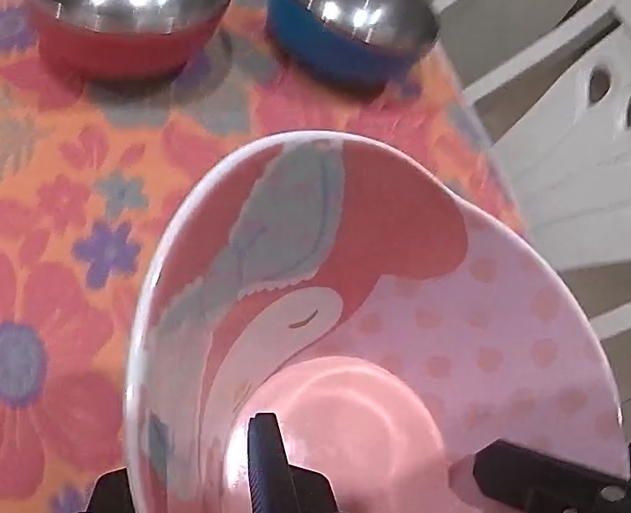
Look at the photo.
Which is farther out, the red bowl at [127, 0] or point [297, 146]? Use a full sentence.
Comparing the red bowl at [127, 0] with point [297, 146], the object at greater depth is the red bowl at [127, 0].
